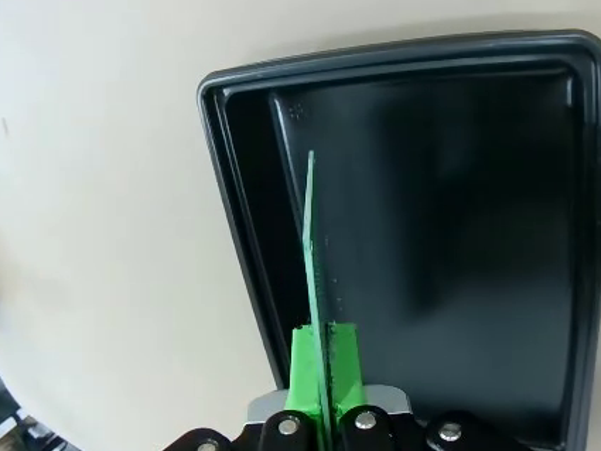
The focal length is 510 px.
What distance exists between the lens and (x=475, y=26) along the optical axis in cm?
15.0

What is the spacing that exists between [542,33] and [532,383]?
0.465 ft

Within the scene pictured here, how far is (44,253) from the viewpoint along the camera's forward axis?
38.1cm

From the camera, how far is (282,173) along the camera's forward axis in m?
0.21

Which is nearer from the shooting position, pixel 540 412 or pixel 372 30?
pixel 372 30

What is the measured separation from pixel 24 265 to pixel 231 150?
0.33 meters

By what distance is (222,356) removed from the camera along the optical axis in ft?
0.98

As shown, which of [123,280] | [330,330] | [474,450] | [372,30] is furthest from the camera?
[123,280]

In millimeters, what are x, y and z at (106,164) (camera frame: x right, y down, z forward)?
(-113, -35, 284)

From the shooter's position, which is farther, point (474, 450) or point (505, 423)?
point (505, 423)

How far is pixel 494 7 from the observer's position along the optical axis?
0.14m

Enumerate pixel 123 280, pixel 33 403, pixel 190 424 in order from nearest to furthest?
pixel 123 280 < pixel 190 424 < pixel 33 403

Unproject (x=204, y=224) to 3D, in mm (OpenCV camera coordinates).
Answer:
(-49, -1, 258)

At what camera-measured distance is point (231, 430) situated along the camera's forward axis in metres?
0.34

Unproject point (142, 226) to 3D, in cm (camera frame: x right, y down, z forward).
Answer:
(-9.2, 0.1, 28.9)

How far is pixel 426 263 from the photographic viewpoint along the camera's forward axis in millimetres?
195

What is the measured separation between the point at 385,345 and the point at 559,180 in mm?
110

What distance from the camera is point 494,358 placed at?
195 mm

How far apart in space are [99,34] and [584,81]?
0.23m

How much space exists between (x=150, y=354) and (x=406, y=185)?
243 millimetres

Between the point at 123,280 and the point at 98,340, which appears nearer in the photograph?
the point at 123,280

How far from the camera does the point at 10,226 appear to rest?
40.3cm

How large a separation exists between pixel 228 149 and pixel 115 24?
0.11 metres
